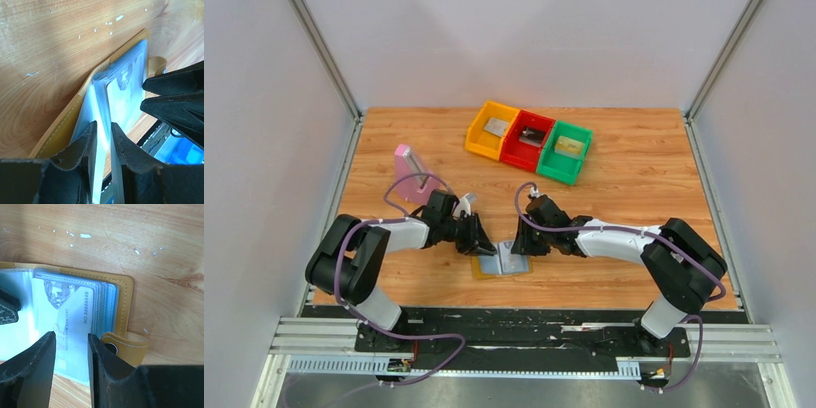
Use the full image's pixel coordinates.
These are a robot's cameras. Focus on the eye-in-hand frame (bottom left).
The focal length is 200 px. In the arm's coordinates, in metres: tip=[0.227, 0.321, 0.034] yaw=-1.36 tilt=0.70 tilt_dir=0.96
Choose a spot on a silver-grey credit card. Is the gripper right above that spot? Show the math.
Silver-grey credit card: pixel (76, 311)
Spot straight below the gripper: (76, 332)
Error right in the picture ~ 0.001 m
Error up in the picture ~ 0.017 m
Picture right, in the arm's axes = (cos(yaw), sin(yaw)) = (cos(-1.36), sin(-1.36)) = (0.209, -0.978)
Picture up, in the arm's axes = (-sin(yaw), cos(yaw)) = (0.978, 0.209)
Move = error right * picture right + error up * picture up = 0.001 * (0.209, -0.978) + 0.017 * (0.978, 0.209) = (0.017, 0.003) m
New position = tip + move = (0.227, 0.321) + (0.017, 0.003) = (0.244, 0.324) m
Distance to move = sqrt(0.017**2 + 0.003**2) = 0.017 m
Lined up (within 0.02 m)? 0.017 < 0.02, so yes
